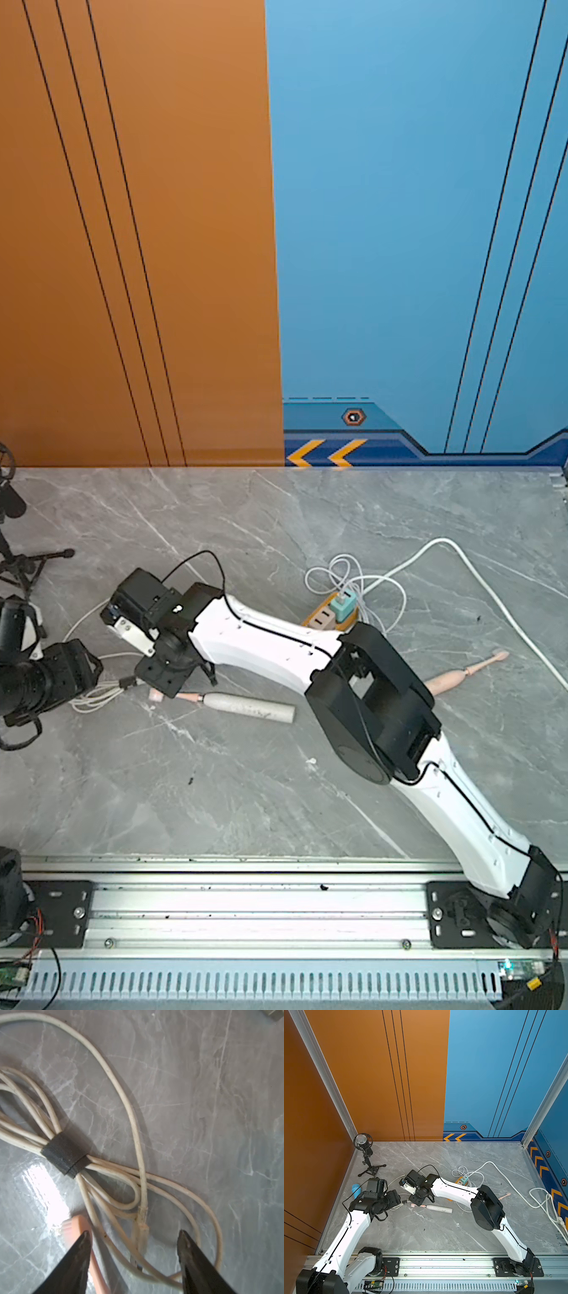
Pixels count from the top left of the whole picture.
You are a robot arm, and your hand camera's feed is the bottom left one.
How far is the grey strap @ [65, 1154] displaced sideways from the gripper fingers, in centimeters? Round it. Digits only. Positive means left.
4
